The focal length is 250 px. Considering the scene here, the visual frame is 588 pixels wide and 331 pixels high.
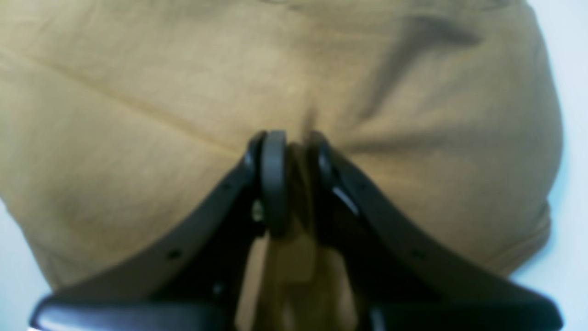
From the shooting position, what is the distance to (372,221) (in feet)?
0.218

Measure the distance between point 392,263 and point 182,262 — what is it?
0.047 m

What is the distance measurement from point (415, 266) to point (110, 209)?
5.54 inches

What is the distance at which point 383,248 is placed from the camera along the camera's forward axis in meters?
0.060

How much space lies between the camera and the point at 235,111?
5.19 inches

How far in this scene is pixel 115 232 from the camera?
0.415ft

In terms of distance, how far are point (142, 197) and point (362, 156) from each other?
0.112 meters

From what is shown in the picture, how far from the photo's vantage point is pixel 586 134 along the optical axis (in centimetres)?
11.6

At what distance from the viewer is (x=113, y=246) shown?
126mm

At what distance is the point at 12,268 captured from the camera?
0.491ft

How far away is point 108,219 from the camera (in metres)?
0.127

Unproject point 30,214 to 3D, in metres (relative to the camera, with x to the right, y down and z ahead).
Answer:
(-0.139, 0.026, 0.130)

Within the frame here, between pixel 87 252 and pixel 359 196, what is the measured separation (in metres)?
0.137

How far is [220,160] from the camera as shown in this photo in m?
0.128

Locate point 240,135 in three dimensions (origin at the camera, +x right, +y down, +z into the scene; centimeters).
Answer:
(-2.8, -1.6, 13.0)

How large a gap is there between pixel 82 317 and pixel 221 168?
90mm

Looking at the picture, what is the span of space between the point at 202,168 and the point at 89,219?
0.210 feet

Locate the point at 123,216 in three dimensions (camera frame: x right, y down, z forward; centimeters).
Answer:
(-8.7, 2.6, 12.7)
